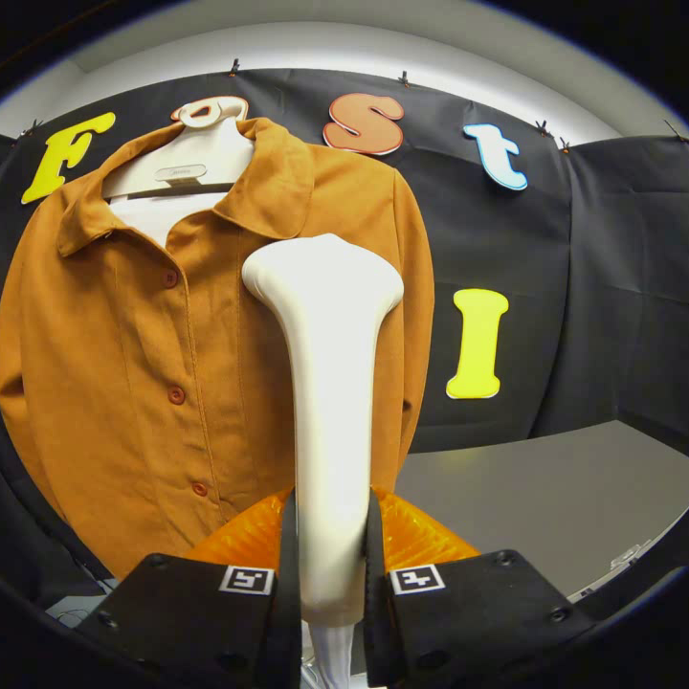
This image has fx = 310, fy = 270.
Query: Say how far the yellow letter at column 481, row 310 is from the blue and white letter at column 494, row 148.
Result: 54.5cm.
